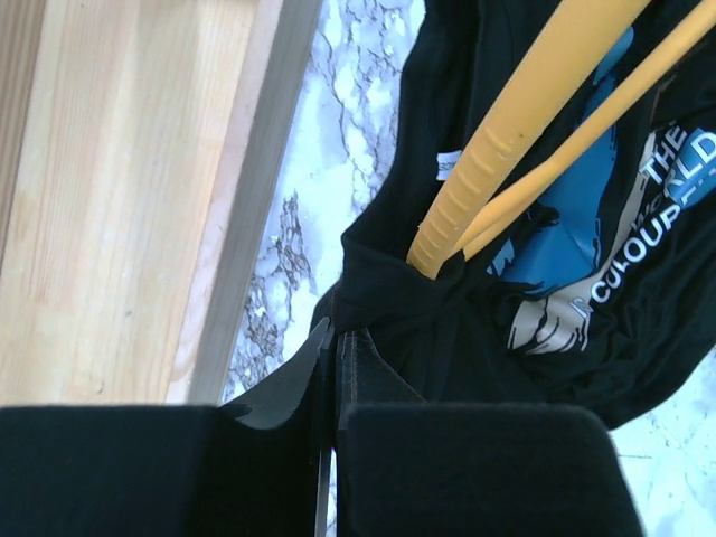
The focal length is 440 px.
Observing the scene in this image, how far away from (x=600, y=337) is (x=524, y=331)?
0.043 metres

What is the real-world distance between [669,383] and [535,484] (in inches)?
11.60

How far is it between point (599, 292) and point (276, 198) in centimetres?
22.3

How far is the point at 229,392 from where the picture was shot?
34.3 centimetres

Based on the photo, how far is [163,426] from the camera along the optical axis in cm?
3.3

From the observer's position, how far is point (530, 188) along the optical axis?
0.143m

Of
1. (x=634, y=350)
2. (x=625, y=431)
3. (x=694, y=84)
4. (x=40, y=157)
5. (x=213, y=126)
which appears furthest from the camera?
(x=40, y=157)

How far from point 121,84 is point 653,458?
18.12 inches

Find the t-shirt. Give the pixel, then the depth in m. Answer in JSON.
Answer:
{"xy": [448, 337], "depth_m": 0.215}

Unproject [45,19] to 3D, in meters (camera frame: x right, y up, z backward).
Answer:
(-0.248, 0.199, -0.340)

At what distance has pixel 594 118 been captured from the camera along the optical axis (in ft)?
0.461

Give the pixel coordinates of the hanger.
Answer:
(503, 124)

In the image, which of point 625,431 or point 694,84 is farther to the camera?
point 625,431

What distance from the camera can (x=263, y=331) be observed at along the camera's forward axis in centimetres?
33.1

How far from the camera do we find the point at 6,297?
37.4 centimetres

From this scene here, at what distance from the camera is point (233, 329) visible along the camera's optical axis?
0.327 meters

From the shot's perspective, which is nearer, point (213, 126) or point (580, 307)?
point (580, 307)

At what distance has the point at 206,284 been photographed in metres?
0.280

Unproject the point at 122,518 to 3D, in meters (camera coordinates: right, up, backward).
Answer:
(-0.016, -0.016, -0.029)
